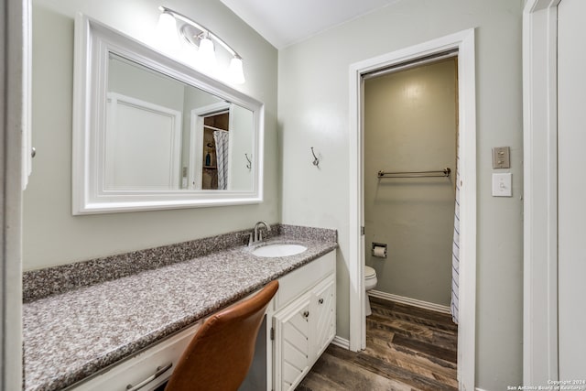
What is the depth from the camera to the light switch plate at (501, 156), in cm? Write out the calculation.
Edges: (501, 146), (501, 169)
Real span across the line of sight ≈ 11.6 cm
Span in pixels = 169 − 146 = 23 px
Focal length ≈ 230 px
Depth = focal length × real span / span in pixels = 230 × 11.6 / 23 = 116.0 cm
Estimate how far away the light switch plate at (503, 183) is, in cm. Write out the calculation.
Edges: (501, 172), (501, 196)
Real span across the line of sight ≈ 12.4 cm
Span in pixels = 196 − 172 = 24 px
Depth = focal length × real span / span in pixels = 230 × 12.4 / 24 = 118.8 cm
